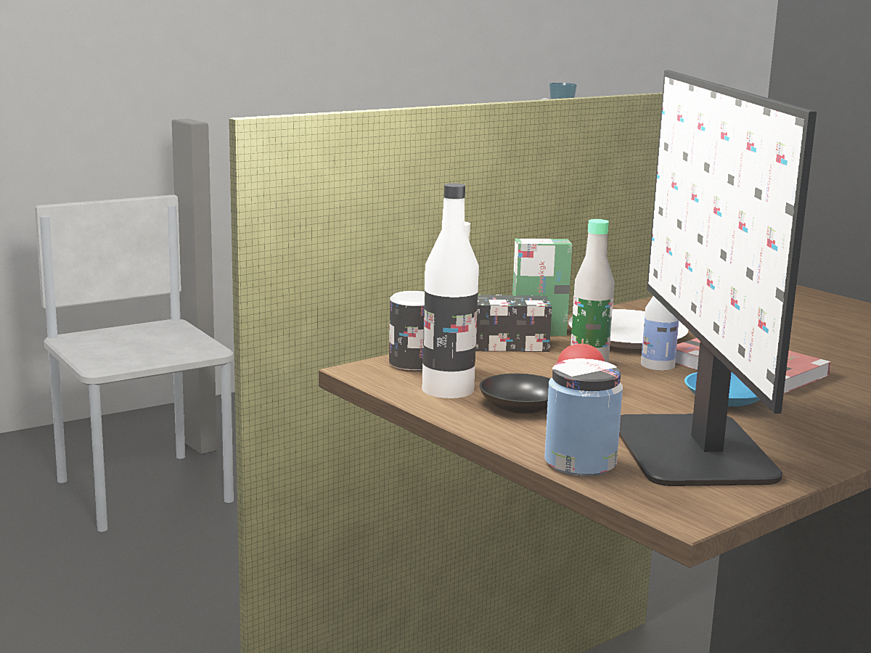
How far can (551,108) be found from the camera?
2292 mm

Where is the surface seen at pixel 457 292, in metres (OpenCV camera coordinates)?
(0.031, -0.047, 1.655)

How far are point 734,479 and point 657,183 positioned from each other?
1.512 ft

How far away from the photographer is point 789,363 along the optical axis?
5.981 feet

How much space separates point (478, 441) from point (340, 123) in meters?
0.695

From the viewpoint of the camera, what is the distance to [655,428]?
157.8cm

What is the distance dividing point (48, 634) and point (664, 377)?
171.8 cm

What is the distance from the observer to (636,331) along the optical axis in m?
2.034

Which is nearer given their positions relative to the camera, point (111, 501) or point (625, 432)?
point (625, 432)

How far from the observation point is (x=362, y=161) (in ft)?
6.676

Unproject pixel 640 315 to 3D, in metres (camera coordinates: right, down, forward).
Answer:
(0.359, -0.018, 2.078)

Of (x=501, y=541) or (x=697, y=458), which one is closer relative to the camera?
(x=697, y=458)

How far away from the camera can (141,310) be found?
162.85 inches

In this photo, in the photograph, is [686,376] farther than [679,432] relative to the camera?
Yes

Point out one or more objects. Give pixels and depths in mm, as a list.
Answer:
- box (513, 323): 1903 mm

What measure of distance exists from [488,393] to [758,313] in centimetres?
45.7

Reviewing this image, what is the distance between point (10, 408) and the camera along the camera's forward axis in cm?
396.9

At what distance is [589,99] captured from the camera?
2351 mm
